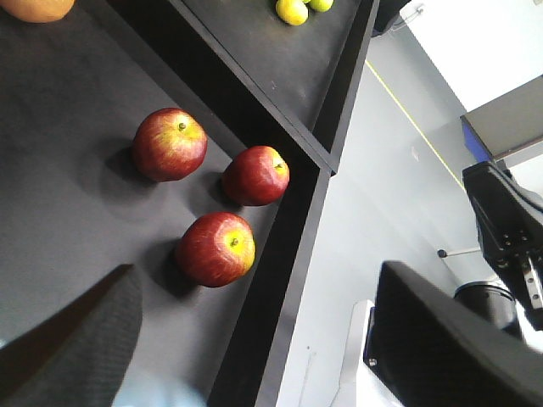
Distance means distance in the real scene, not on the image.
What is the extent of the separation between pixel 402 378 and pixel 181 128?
1.245 ft

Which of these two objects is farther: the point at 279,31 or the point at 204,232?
the point at 279,31

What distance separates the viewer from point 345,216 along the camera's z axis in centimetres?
227.4

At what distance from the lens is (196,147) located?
45.4 cm

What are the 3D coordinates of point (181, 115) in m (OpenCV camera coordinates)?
(-0.089, -0.075, 0.459)

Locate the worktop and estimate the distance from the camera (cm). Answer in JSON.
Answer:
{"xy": [69, 169], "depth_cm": 41.9}

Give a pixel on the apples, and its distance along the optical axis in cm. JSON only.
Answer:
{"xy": [216, 249], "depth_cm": 41.3}

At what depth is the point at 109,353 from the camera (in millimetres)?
95

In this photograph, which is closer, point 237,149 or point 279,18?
point 237,149

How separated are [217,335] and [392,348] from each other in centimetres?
38.0

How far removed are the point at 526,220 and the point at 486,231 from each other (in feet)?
0.101

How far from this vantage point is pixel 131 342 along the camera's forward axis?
11.0cm

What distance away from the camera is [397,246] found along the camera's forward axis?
2.565m

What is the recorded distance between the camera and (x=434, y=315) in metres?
0.089

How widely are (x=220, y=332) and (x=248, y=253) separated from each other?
100 millimetres

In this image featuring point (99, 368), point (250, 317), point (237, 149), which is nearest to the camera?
point (99, 368)

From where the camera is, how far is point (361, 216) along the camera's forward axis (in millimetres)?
2403

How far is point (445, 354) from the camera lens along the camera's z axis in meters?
0.084

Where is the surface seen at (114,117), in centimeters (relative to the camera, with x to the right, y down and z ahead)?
(-17.1, -7.8, 48.8)
